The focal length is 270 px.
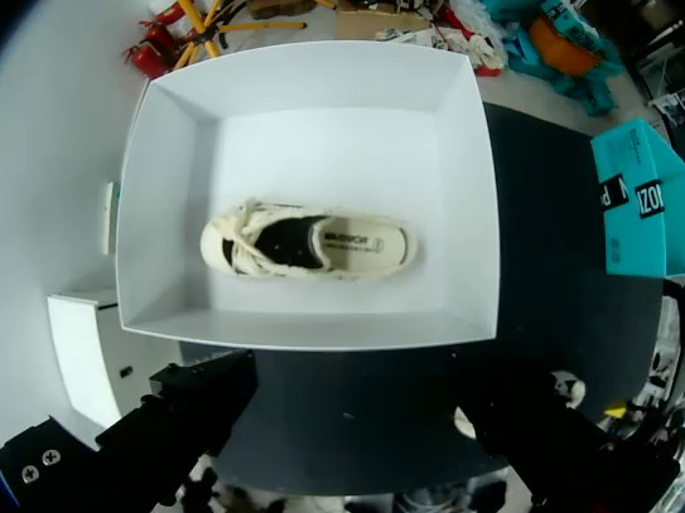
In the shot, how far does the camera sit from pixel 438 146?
1.122ft

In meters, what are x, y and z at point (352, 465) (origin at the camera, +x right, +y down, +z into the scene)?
(0.014, 0.344, 0.340)

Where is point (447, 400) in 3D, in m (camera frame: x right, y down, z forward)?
(0.157, 0.217, 0.338)

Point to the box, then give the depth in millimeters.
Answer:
[318,91], 306 millimeters

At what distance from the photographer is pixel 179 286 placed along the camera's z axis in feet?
1.096

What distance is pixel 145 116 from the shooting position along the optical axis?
226mm

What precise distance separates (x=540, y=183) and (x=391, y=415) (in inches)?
17.35

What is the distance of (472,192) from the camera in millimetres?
247

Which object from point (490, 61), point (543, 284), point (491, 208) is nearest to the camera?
point (491, 208)

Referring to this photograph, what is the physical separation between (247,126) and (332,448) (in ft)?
1.679

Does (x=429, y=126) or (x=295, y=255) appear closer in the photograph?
(x=295, y=255)

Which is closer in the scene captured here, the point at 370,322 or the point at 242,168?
the point at 370,322

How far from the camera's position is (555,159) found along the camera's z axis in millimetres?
341

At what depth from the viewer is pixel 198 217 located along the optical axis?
0.350 metres

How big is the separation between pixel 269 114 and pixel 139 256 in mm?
269

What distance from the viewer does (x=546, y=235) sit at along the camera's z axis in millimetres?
340

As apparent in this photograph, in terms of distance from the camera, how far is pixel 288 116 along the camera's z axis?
0.349 metres

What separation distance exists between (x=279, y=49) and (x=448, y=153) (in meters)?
0.241
